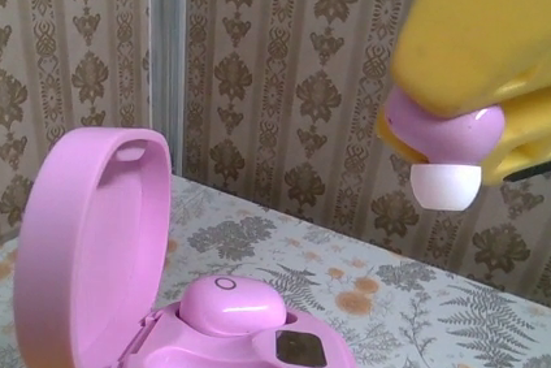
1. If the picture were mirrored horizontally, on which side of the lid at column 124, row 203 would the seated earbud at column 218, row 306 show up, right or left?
left
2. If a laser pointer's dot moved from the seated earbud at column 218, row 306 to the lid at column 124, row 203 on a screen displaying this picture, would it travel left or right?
left
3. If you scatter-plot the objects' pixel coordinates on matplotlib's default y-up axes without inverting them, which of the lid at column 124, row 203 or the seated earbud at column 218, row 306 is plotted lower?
the lid
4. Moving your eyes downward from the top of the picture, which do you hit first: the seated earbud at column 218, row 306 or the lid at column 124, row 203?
the lid
